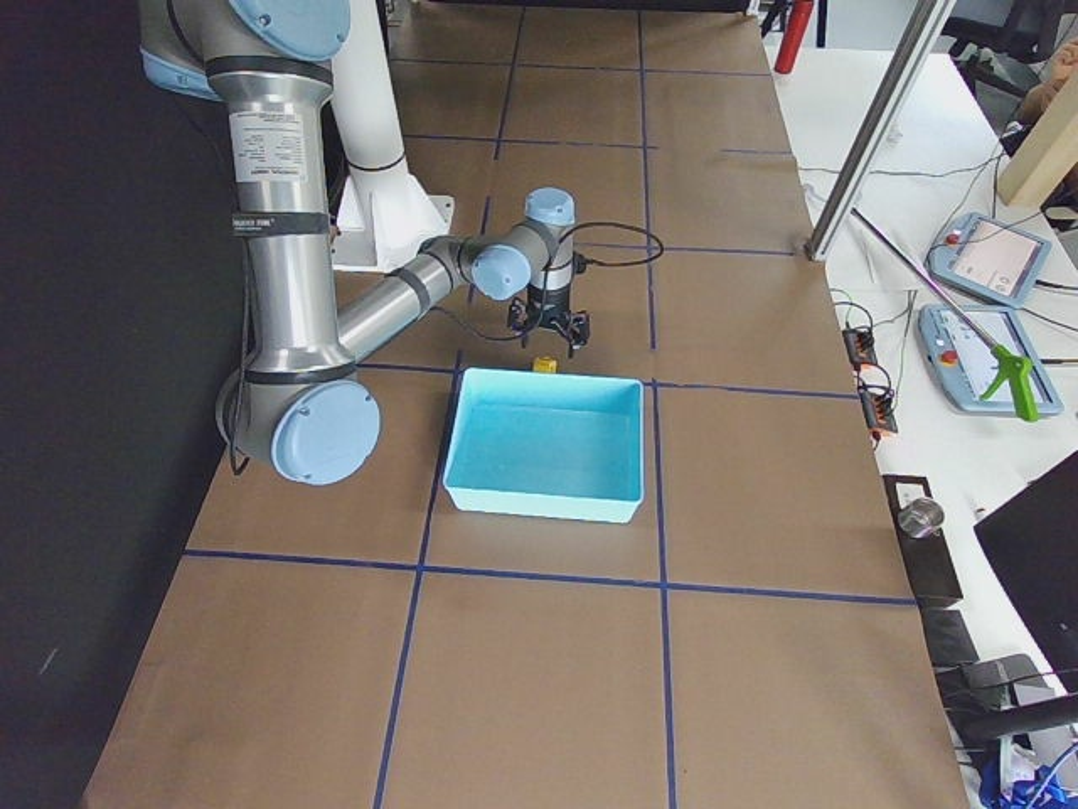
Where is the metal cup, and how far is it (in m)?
(920, 518), 1.085 m
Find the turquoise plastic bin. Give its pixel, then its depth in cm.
(555, 445), 114.9 cm
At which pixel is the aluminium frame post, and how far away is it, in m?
(920, 34), 1.028 m
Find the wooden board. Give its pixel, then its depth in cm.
(1035, 171), 164.4 cm
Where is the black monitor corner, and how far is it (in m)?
(1029, 543), 0.902 m
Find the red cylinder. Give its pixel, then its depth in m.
(795, 24), 2.004 m
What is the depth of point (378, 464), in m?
1.129
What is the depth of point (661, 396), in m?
1.222
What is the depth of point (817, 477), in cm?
111.9
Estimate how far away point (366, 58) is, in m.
1.099
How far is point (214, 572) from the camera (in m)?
1.019
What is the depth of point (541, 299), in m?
1.048
